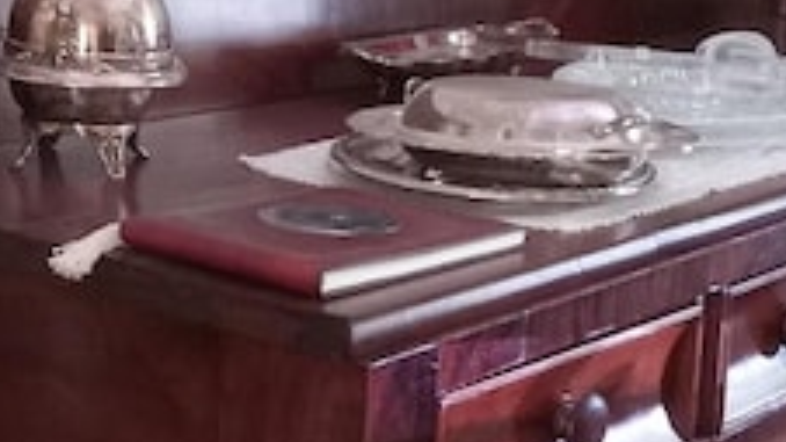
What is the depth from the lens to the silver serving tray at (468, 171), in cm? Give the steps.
Opposite edges: (335, 141), (641, 190)
True span across the line of sight: about 20.8 cm
Apparent span = sqrt((641 - 335)^2 + (190 - 141)^2) = 310 px
Focal length: about 2210 px
Depth = focal length * true span / apparent span = 2210 * 20.8 / 310 = 148.3 cm
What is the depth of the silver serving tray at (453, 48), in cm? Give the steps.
Opposite edges: (357, 64), (562, 34)
True span across the line of sight: about 17.3 cm
Apparent span = sqrt((562 - 357)^2 + (64 - 34)^2) = 207 px
Depth = focal length * true span / apparent span = 2210 * 17.3 / 207 = 184.7 cm
